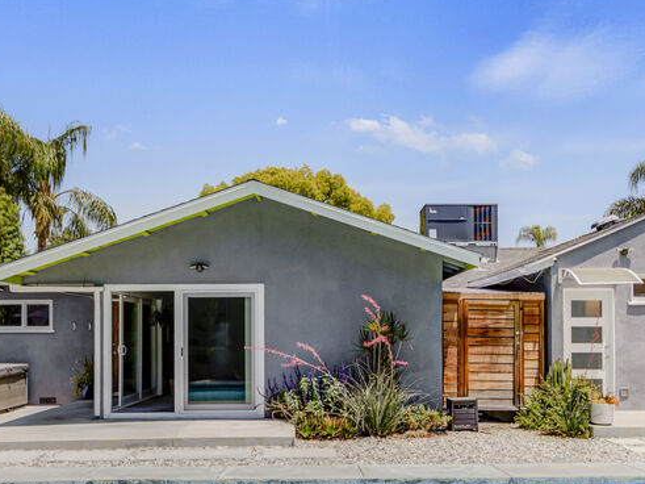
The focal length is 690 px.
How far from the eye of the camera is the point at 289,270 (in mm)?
12043

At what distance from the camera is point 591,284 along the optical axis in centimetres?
1250

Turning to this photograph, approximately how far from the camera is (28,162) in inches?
1067

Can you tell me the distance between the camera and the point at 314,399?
1137 centimetres

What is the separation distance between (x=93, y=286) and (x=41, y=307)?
4.45 meters

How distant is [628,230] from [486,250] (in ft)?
18.8

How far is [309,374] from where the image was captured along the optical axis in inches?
466

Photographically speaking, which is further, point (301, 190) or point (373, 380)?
point (301, 190)

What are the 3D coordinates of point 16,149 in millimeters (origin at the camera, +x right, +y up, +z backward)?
(-11323, 3307, -26962)

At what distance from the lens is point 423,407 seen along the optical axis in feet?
37.4

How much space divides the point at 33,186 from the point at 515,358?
69.6 feet

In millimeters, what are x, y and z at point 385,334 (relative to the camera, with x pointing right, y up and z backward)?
(1090, -1604, -11597)

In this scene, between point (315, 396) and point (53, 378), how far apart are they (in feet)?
24.2

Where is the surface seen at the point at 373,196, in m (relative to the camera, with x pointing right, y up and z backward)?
(2.70, 2.19, -35.74)

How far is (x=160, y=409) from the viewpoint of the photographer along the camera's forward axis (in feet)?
42.4

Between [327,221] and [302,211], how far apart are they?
1.53ft

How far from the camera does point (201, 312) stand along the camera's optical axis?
532 inches

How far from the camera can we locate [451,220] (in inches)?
858

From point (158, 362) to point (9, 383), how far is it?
3.03 meters
